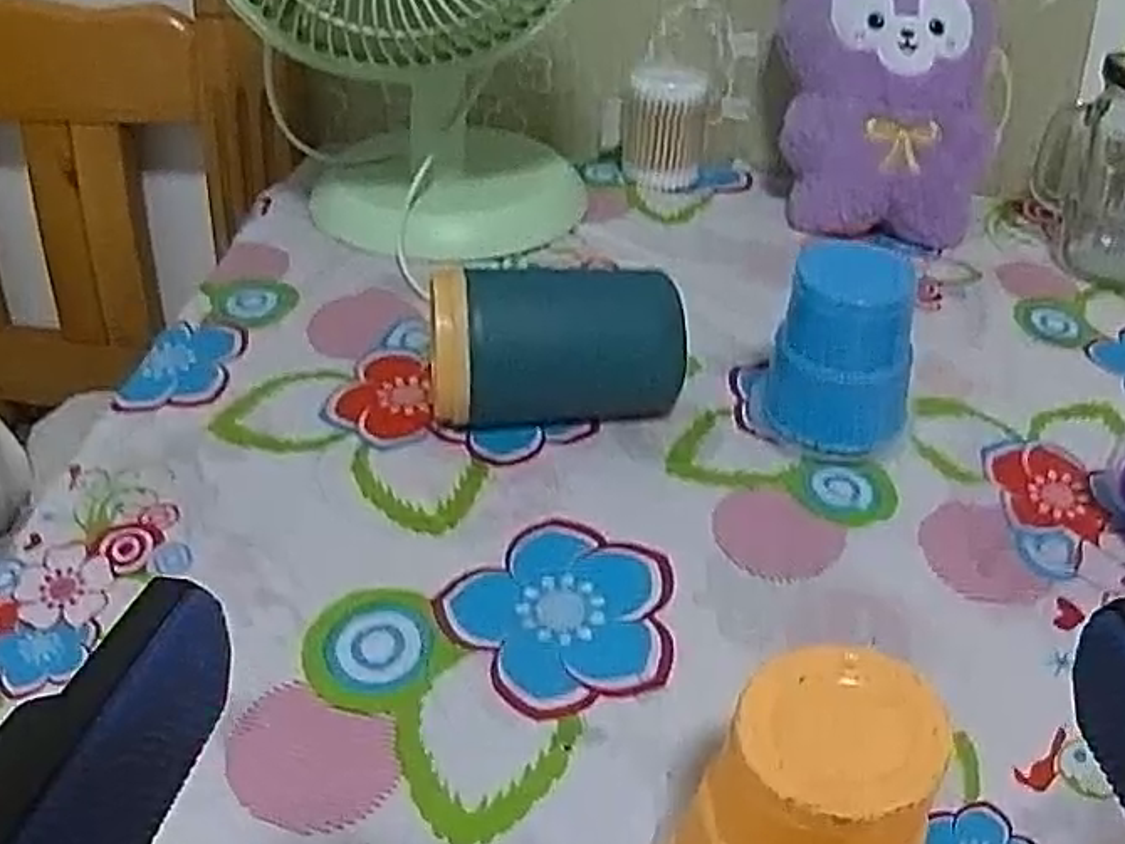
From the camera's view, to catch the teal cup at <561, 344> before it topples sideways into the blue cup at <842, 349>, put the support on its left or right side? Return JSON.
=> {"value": "right"}
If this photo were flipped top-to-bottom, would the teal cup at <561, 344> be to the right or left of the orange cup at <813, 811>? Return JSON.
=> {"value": "left"}
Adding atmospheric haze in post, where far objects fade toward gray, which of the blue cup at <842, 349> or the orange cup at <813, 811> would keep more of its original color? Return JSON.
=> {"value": "the orange cup"}
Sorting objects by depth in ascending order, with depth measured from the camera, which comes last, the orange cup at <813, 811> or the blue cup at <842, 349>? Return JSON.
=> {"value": "the blue cup"}
